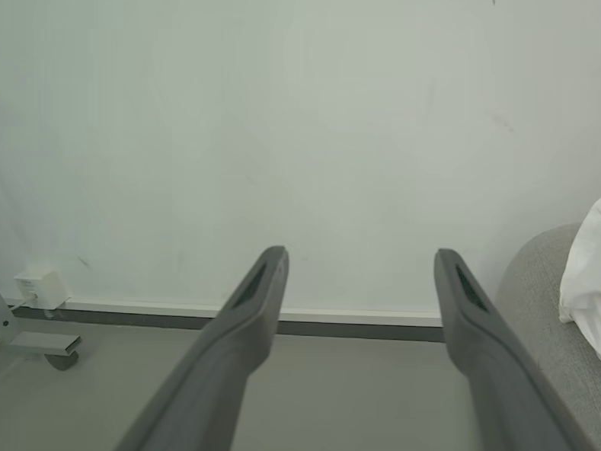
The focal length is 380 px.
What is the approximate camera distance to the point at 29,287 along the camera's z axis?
963 millimetres

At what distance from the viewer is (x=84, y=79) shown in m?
0.71

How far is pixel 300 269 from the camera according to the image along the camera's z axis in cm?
74.2

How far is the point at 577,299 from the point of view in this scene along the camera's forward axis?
0.26m

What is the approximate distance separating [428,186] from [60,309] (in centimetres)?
92.1

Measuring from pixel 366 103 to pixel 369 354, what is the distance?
470 millimetres

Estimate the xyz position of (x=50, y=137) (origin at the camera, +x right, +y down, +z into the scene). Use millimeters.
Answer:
(-470, -167, 794)

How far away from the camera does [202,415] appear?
0.222 ft

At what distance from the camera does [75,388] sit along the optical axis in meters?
0.82

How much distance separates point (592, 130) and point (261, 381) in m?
0.70

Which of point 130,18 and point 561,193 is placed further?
point 130,18

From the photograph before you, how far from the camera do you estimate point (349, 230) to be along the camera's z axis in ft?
2.19

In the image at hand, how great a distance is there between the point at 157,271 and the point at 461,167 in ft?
2.18

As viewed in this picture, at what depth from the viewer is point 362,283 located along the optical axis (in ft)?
2.34

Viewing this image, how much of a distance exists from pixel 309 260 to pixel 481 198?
335 millimetres

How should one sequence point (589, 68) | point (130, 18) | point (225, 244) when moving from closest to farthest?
1. point (589, 68)
2. point (130, 18)
3. point (225, 244)

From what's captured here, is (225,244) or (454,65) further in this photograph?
(225,244)

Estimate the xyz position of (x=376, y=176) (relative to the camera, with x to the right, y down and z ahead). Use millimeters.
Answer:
(124, -81, 606)

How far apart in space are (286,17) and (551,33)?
0.36 metres

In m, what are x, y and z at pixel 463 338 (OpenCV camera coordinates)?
(0.037, 0.026, 0.080)

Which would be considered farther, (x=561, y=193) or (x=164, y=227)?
(x=164, y=227)

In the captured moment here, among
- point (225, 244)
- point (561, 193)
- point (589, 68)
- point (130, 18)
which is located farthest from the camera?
point (225, 244)

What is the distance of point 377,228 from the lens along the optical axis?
0.65 metres
